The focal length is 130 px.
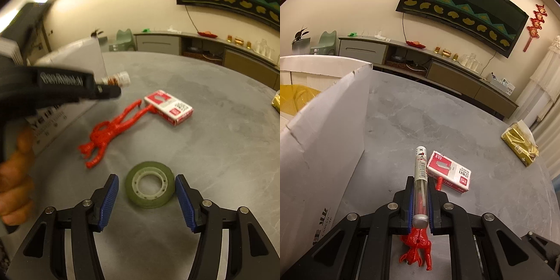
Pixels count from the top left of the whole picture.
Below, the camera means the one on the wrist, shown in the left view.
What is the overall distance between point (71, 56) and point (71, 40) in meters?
3.79

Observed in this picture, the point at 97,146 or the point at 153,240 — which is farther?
the point at 97,146

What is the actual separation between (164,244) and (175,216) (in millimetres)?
28

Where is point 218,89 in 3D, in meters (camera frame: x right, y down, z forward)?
(0.157, -0.104, 0.222)

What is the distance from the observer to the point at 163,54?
40.3cm

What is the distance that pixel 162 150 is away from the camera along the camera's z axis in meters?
0.15

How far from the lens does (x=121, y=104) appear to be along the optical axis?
220mm

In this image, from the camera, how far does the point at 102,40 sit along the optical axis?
1.73 metres

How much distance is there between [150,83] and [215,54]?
1419mm

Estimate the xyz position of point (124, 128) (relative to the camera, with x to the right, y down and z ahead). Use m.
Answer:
(-0.020, -0.015, 0.168)

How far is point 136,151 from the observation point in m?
0.15

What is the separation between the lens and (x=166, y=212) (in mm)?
107

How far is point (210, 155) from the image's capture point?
0.14m

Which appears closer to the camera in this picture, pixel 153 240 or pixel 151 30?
pixel 153 240

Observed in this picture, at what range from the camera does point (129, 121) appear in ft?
0.56

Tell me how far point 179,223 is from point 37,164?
0.21 meters

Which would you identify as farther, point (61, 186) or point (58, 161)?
point (58, 161)

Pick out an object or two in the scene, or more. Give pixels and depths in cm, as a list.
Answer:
- green tape roll (149, 185): 12.5 cm
- table (233, 172): 11.8 cm
- red-and-white staple box (168, 106): 17.6 cm
